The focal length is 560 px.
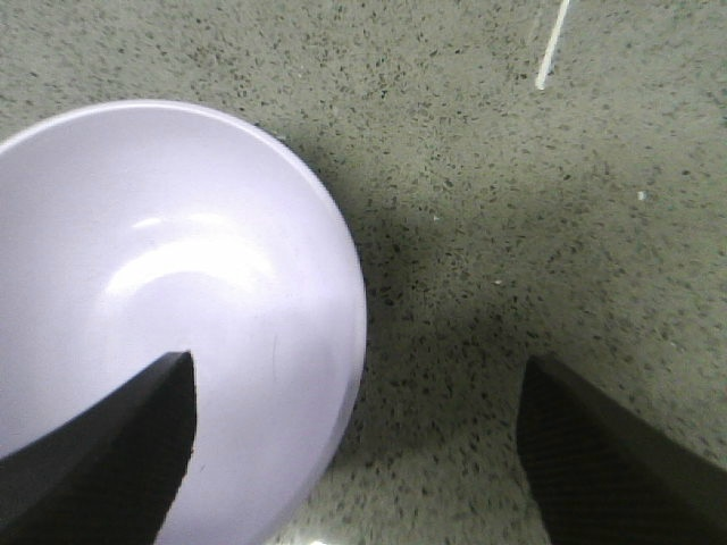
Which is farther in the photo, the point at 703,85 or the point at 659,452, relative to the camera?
the point at 703,85

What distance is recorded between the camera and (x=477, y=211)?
0.703 feet

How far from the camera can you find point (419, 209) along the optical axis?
215 millimetres

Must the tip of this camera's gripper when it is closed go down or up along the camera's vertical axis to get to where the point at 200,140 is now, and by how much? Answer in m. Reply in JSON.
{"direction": "up", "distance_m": 0.066}

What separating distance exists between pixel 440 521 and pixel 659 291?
111 mm

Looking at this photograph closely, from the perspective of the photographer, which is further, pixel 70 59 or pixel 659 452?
pixel 70 59

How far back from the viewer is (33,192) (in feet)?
0.582

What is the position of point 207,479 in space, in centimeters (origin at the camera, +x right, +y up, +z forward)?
(-4.7, -6.8, 17.2)

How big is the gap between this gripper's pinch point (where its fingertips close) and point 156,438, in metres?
0.043

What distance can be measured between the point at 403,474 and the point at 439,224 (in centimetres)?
9.0

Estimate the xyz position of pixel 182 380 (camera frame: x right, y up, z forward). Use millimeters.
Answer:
(-34, -24, 106)

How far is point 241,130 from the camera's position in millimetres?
165

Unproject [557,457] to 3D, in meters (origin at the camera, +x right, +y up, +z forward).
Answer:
(0.035, -0.036, 0.102)

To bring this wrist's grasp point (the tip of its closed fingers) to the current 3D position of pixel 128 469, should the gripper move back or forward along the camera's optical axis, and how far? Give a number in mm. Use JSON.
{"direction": "back", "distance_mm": 34}

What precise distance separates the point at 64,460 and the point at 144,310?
0.129 metres

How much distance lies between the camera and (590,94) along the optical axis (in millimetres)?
226

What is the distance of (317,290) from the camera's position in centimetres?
17.6

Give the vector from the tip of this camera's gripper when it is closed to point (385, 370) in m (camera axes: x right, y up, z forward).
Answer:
(0.008, -0.011, 0.079)

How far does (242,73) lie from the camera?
236 millimetres

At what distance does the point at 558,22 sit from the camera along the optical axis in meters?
0.237

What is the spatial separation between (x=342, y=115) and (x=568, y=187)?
9.3cm

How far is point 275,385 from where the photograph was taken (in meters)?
0.184

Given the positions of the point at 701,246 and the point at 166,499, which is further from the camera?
the point at 701,246

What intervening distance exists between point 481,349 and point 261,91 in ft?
0.444

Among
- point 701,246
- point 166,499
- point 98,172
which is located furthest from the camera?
point 701,246

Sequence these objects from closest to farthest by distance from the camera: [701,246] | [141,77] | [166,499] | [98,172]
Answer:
[166,499], [98,172], [701,246], [141,77]
